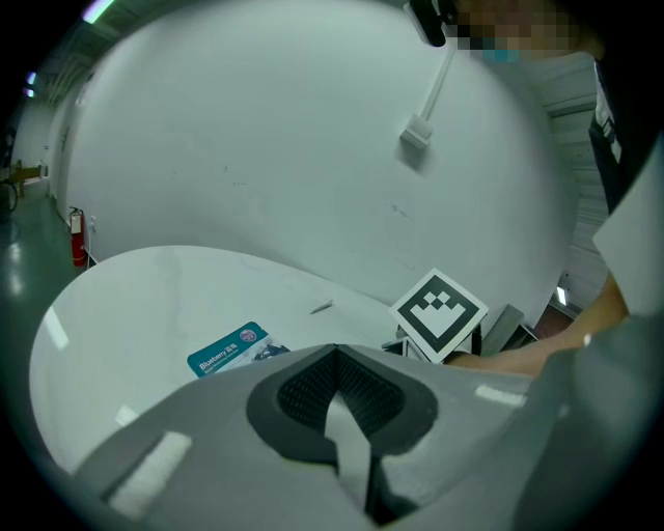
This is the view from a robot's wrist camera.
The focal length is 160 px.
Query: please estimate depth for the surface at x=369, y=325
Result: Looks like 15.2 inches.
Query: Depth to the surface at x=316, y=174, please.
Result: Around 16.9 inches.
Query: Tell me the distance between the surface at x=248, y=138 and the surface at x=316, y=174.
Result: It's about 10.2 inches.
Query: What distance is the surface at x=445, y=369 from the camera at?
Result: It's 2.5 inches away.
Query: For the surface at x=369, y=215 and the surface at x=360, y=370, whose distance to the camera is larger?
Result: The surface at x=369, y=215 is the farther one.
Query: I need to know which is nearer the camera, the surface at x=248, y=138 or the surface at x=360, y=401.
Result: the surface at x=360, y=401
